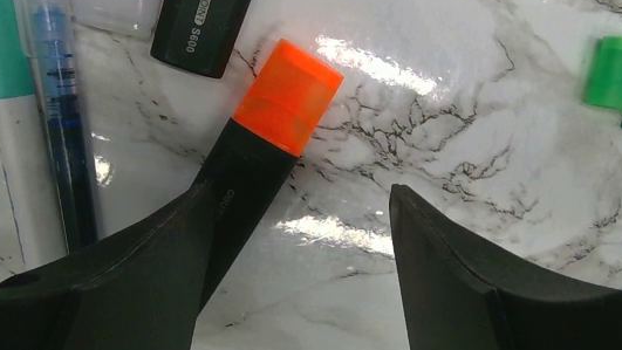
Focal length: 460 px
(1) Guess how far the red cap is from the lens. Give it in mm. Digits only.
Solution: 145
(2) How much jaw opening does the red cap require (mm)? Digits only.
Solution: 24
